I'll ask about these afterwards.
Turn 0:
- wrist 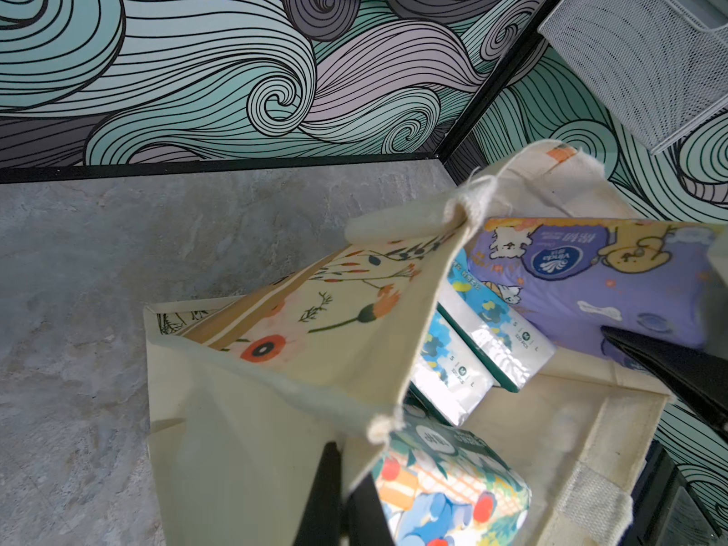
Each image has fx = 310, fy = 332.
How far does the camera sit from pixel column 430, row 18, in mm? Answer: about 521 mm
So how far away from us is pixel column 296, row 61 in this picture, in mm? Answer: about 459 mm
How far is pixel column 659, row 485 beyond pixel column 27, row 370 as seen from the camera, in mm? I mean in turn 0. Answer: about 316 mm
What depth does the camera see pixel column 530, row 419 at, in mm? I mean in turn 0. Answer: about 286 mm
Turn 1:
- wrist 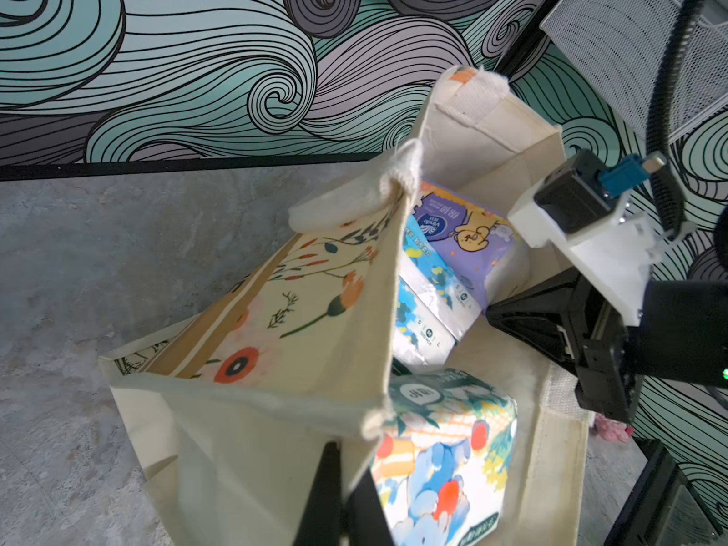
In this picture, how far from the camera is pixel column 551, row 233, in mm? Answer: about 182 mm
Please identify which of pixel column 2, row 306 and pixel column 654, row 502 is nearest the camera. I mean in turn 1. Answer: pixel column 2, row 306
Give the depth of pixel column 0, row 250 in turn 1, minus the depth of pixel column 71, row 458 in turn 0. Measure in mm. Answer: 46 mm
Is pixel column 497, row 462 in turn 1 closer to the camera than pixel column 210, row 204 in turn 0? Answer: yes
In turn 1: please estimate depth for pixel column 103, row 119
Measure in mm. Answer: about 379 mm
